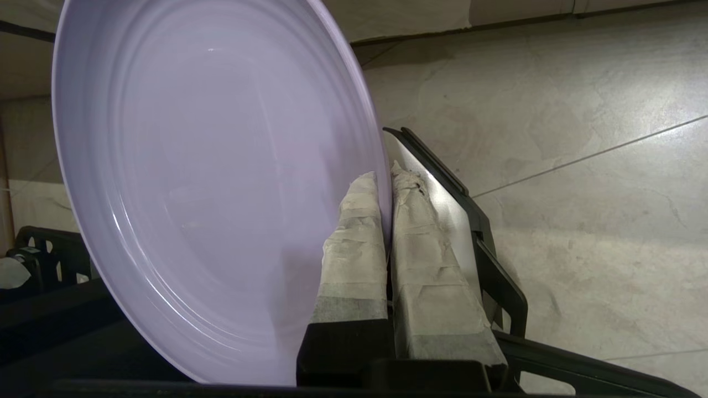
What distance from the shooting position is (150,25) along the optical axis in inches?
6.71

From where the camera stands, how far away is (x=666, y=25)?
20.18 inches

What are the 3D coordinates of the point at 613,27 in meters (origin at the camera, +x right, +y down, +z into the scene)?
(0.392, -0.265, 0.540)

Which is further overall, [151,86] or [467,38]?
[467,38]

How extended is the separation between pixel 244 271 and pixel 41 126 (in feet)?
5.702

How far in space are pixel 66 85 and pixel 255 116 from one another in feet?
0.332

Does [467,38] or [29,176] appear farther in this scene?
[29,176]

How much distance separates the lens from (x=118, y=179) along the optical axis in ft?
0.669

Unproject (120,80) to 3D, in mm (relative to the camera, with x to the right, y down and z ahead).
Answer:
(-123, -63, 185)

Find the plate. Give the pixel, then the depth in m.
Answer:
(209, 183), 0.190 m

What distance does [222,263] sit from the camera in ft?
0.654

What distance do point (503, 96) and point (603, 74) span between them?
0.147 meters

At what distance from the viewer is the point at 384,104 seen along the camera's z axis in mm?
720

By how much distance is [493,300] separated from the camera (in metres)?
0.460

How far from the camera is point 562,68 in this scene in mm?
576

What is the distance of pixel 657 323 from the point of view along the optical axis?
555mm

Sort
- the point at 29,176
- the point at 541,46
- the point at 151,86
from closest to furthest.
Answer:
the point at 151,86 → the point at 541,46 → the point at 29,176

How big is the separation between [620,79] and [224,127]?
2.017 ft
